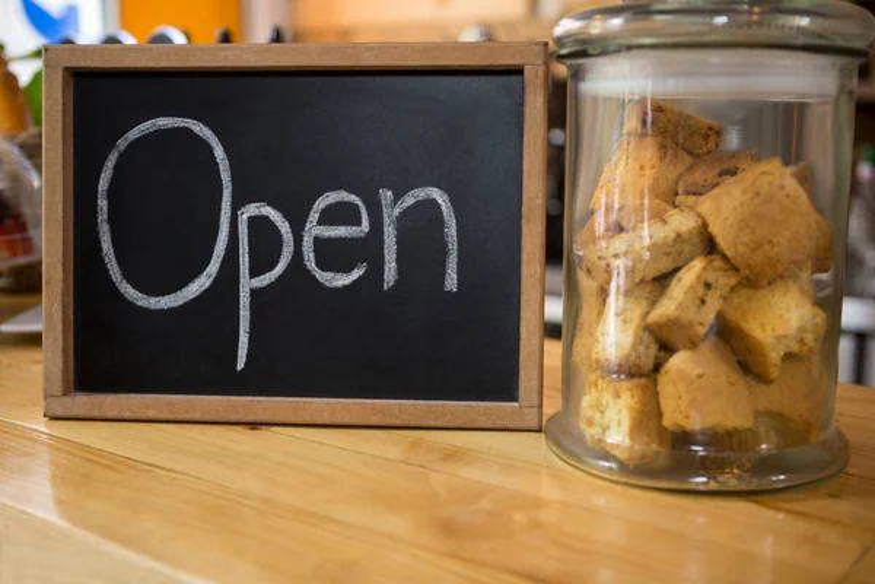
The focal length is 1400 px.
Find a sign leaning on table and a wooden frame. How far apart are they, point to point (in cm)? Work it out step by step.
Sign leaning on table: pixel (295, 232), depth ≈ 82.3 cm
Wooden frame: pixel (285, 60), depth ≈ 81.4 cm
Offset across the image ≈ 10.0 cm
Depth offset = 82.3 − 81.4 = 0.9 cm
Straight-line distance = √(offset across the image² + depth offset²) = √(10.0² + 0.9²) = 10.0 cm
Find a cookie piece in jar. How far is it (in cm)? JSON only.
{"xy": [766, 222], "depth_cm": 70.8}
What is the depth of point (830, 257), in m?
0.75
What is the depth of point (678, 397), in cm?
71.0
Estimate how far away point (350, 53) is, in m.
0.81
